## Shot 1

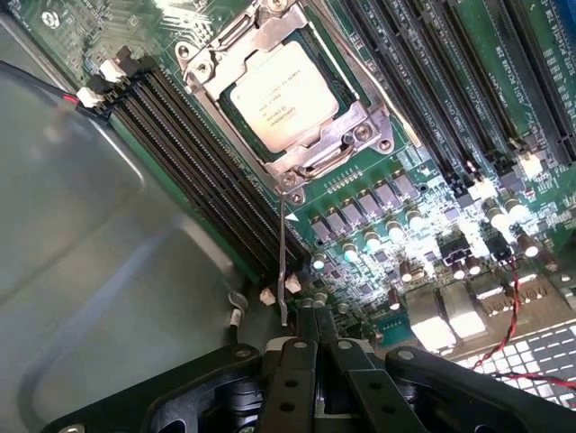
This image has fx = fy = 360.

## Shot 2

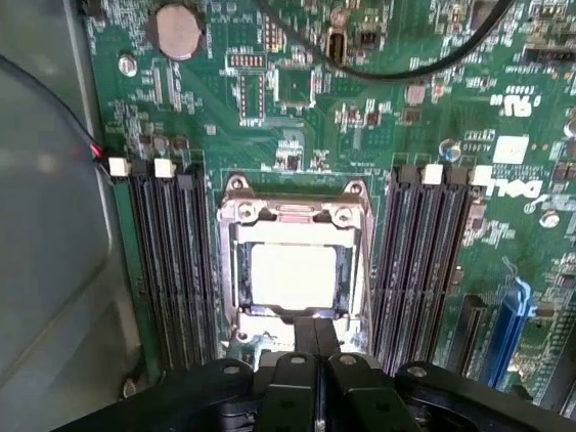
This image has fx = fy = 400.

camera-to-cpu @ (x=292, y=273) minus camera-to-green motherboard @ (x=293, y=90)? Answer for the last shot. Approximately 3.1 cm.
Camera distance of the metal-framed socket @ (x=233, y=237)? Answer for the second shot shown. The depth is 20.2 cm.
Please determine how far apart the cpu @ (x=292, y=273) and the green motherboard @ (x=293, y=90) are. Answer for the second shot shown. It comes to 9.0 cm.
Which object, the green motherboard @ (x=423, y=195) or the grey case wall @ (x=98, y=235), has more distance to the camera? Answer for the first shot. I'd go with the green motherboard.
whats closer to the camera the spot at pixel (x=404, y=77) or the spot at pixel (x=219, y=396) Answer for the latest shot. The spot at pixel (x=219, y=396) is closer.
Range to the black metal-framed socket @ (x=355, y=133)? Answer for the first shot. 17.5 cm, roughly.
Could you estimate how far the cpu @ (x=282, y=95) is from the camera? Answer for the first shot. Roughly 17.0 cm from the viewpoint.
